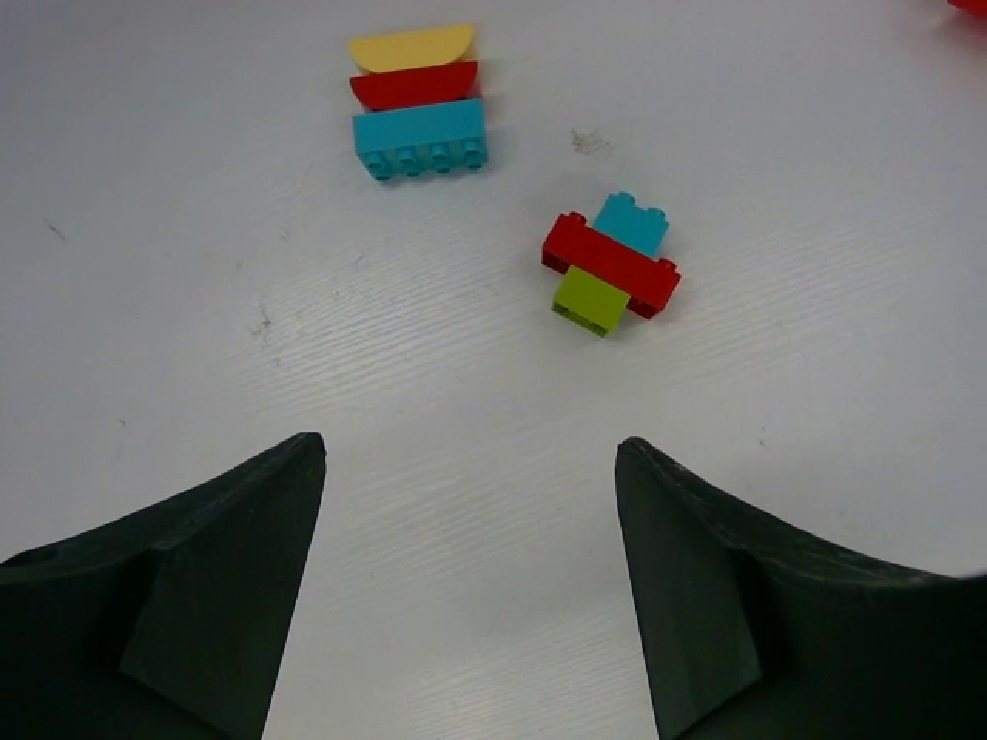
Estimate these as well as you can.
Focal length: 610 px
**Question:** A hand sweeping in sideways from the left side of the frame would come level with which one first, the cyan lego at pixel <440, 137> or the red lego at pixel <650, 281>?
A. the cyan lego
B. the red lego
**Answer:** A.

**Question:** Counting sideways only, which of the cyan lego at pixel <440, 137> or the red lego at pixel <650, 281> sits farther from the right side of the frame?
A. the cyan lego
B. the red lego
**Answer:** A.

